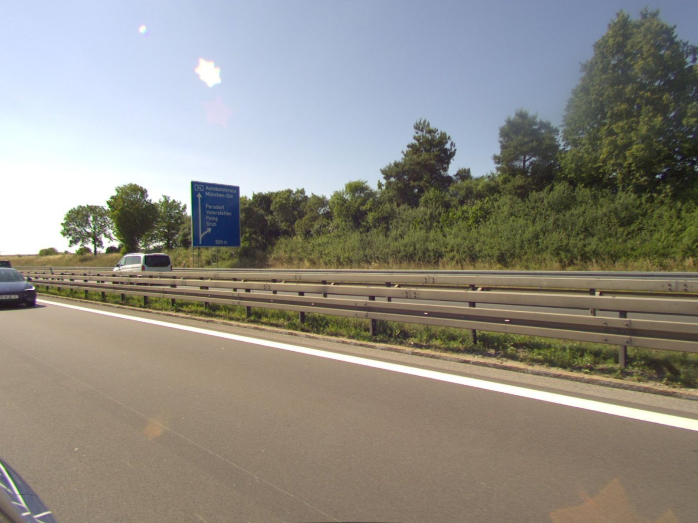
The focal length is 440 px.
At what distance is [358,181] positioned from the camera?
3740 cm

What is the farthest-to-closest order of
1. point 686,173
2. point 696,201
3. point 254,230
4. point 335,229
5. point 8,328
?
point 254,230 > point 335,229 > point 686,173 > point 696,201 > point 8,328

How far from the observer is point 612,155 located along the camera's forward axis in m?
24.6

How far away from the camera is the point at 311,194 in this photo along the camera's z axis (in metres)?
46.1

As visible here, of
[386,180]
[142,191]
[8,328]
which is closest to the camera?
[8,328]

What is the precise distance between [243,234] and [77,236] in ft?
147

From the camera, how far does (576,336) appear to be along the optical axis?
537cm

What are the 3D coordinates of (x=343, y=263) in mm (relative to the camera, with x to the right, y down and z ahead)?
(-400, 122, 32693)

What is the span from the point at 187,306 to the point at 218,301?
239 cm

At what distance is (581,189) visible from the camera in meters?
24.2

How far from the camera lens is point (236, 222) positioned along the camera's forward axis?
43.8 metres

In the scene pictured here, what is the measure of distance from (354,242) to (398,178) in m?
5.89

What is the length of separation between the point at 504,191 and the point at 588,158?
4.87 m

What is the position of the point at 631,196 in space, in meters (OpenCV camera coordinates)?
(14.55, -3.27, 22.33)

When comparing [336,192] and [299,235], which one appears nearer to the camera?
[336,192]

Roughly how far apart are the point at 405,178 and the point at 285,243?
12.0 metres

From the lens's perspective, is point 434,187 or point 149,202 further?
point 149,202

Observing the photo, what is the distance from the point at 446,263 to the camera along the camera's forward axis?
26110 millimetres

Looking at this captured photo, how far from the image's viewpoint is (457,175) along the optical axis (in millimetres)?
34418

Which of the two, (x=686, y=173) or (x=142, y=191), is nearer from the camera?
(x=686, y=173)

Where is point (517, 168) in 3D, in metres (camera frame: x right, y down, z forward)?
(11.32, -6.10, 29.07)

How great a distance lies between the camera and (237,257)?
4304 centimetres

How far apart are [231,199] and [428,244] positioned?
23.4m
